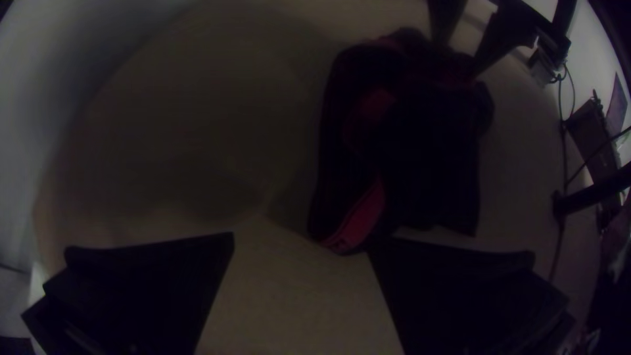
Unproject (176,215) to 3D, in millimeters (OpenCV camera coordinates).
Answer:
(-118, 32, 194)

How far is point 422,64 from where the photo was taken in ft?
0.559

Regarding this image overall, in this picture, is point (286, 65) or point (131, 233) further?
point (286, 65)

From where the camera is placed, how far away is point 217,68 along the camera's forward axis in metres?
0.251

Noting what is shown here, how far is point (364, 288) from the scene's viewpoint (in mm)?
167

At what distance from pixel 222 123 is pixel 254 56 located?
0.107m

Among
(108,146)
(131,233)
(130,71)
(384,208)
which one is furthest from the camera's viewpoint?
(130,71)

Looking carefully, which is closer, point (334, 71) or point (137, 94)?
point (334, 71)

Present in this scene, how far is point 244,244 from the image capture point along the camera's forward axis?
7.22 inches

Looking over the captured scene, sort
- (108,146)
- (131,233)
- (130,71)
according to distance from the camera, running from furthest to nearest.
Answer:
(130,71)
(108,146)
(131,233)

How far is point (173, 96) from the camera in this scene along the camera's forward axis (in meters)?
0.241

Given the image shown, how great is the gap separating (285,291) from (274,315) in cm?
2.3

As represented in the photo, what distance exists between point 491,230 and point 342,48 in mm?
279

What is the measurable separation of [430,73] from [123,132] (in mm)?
367

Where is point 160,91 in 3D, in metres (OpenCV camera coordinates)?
(-0.189, -0.123, 0.248)

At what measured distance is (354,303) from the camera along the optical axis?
163mm

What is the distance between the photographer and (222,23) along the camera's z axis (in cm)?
28.8

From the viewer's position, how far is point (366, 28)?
267 mm

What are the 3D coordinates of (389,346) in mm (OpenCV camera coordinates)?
(78, 143, 147)

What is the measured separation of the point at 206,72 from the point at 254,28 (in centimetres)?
10.5

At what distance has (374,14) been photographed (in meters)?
0.282

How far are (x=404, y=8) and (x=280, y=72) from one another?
0.298 m

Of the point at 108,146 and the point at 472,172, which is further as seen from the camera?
the point at 108,146
